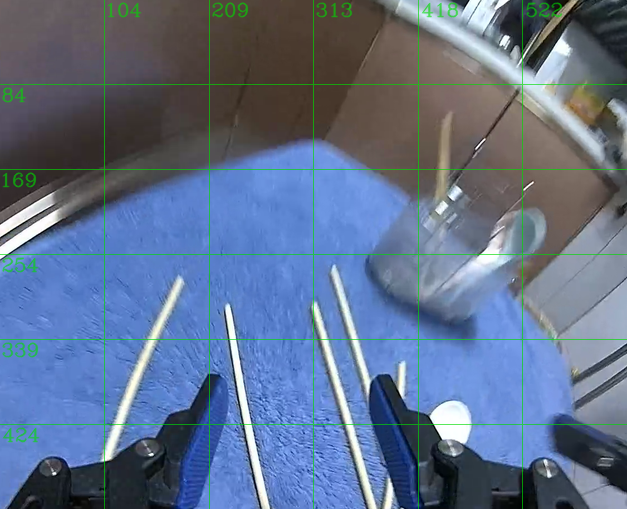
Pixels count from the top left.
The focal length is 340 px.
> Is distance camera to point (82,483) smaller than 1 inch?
no
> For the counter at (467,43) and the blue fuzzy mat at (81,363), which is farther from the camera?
counter
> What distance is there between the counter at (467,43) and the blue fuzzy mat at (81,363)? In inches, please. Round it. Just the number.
44
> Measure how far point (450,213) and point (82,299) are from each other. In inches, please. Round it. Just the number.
13
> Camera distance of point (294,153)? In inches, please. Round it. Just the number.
20
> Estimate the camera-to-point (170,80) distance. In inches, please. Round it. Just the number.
15
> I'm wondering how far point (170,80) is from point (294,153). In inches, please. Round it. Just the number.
8
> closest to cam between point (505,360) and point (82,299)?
point (82,299)
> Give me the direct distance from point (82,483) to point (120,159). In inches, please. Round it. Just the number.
17
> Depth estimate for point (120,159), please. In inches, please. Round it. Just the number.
15
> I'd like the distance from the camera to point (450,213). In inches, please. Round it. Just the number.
12
